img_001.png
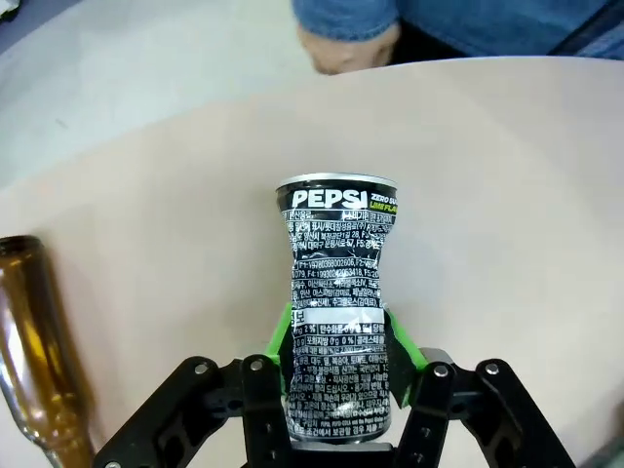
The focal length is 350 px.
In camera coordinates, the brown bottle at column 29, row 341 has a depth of 14.6 cm.
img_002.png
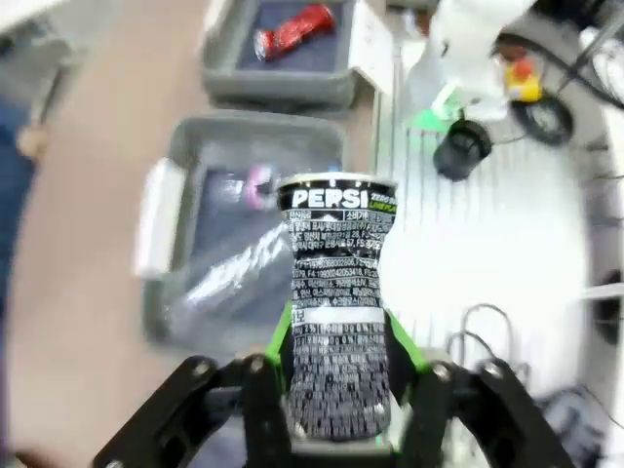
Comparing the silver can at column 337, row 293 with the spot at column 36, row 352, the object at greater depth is the spot at column 36, row 352.
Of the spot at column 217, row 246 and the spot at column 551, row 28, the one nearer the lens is the spot at column 217, row 246.
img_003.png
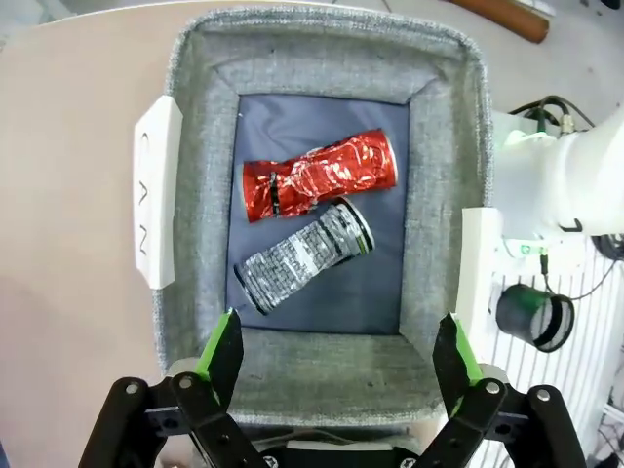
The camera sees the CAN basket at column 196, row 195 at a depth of 28.3 cm.
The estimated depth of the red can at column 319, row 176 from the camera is 27.4 cm.
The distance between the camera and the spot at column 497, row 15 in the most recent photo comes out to 112.6 cm.
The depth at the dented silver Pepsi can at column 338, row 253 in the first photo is 13.2 cm.
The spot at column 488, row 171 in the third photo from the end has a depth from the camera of 19.2 cm.
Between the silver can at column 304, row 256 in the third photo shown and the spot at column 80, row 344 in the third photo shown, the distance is 26.6 cm.
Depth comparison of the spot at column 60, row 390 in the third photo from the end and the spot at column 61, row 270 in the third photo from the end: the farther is the spot at column 61, row 270 in the third photo from the end.
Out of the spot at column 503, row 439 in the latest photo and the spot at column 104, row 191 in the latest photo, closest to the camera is the spot at column 503, row 439 in the latest photo.
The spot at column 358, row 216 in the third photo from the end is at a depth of 13.2 cm.
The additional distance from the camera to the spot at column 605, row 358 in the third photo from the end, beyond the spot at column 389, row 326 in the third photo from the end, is 7.4 cm.
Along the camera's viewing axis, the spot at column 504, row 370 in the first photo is 9.7 cm out.
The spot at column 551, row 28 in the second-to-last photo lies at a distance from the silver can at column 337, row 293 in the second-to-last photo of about 112.1 cm.
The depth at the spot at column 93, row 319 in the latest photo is 31.2 cm.
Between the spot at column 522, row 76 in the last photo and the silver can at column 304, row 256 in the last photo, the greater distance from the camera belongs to the spot at column 522, row 76 in the last photo.
